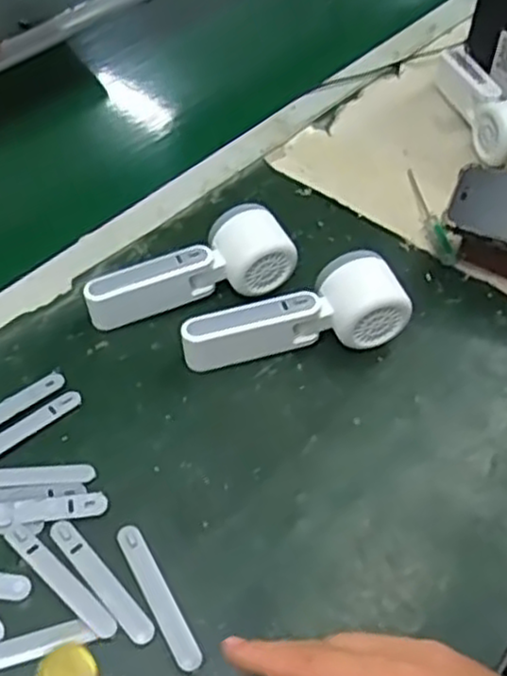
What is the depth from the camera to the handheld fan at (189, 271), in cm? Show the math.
Opposite edges: (96, 329), (286, 232)
Real span across the line of sight ≈ 17.0 cm
Span in the image = √((286 - 96)² + (329 - 232)²) = 213 px
Focal length ≈ 730 px
Depth = focal length · real span / span in the image = 730 · 17.0 / 213 = 58.3 cm
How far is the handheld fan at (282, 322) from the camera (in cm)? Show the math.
Opposite edges: (192, 371), (401, 284)
Real span across the line of sight ≈ 16.9 cm
Span in the image = √((401 - 192)² + (371 - 284)²) = 226 px
Depth = focal length · real span / span in the image = 730 · 16.9 / 226 = 54.6 cm
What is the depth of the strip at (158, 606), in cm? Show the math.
Opposite edges: (123, 526), (195, 670)
Real span across the line of sight ≈ 9.7 cm
Span in the image = √((195 - 123)² + (670 - 526)²) = 161 px
Depth = focal length · real span / span in the image = 730 · 9.7 / 161 = 44.0 cm
